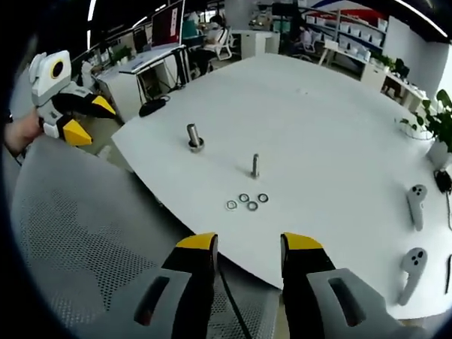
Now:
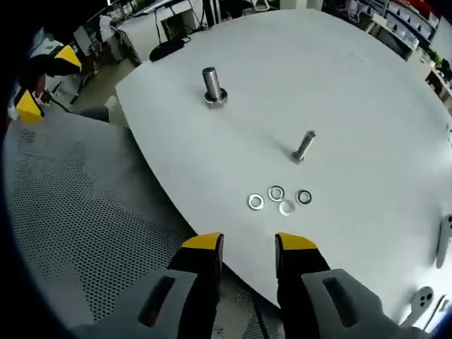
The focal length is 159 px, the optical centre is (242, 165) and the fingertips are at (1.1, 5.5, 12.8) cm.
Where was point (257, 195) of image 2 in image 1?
[231, 201]
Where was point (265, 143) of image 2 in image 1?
[233, 169]
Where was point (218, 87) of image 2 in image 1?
[197, 137]
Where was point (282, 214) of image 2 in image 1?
[249, 210]
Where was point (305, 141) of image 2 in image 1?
[254, 162]
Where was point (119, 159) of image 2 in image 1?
[125, 193]
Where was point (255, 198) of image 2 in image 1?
[230, 203]
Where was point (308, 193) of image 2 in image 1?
[265, 195]
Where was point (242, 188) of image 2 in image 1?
[221, 198]
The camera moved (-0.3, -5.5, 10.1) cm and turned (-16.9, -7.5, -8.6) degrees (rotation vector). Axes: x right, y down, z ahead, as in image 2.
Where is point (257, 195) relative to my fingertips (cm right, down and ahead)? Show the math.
In image 1: (231, 201)
Lens distortion: small
Corrected for the turn = (231, 201) rotated by (16.9, 7.5, 8.6) degrees = (250, 153)
Shift in y = 153 - 195 = -42 px
Pixels from centre = 153 - 165 = -12 px
Depth = (focal length · move down - pixels from centre · move ahead) / shift = (159 · (-5.5) - (-12) · 10.1) / (-42) = (-874.5 - (-121.2)) / (-42) = -753.3 / (-42) = 17.9 cm
Right of the camera = (x - centre x) · depth / focal length = (257 - 242) · 17.9 / 159 = 1.7 cm
Down from the camera = (y - centre y) · depth / focal length = (195 - 165) · 17.9 / 159 = 3.4 cm
Offset = (right, down, depth) - fingertips = (1.7, 3.4, 17.9) - (1.1, 5.5, 12.8) = (0.6, -2.1, 5.1) cm
Between the fingers? no
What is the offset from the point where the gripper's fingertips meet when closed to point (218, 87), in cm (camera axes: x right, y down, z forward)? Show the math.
In image 1: (197, 137)
Lens distortion: small
Corrected for the turn = (197, 137) rotated by (16.9, 7.5, 8.6) degrees = (224, 80)
Shift in y = 80 - 87 = -7 px, too small to triangulate
Estimated depth ≈ 21.0 cm
Right of the camera ≈ -3.5 cm
Down from the camera ≈ -11.3 cm
Offset = (right, down, depth) - fingertips = (-3.5, -11.3, 21.0) - (1.1, 5.5, 12.8) = (-4.6, -16.8, 8.2) cm
Between the fingers? no
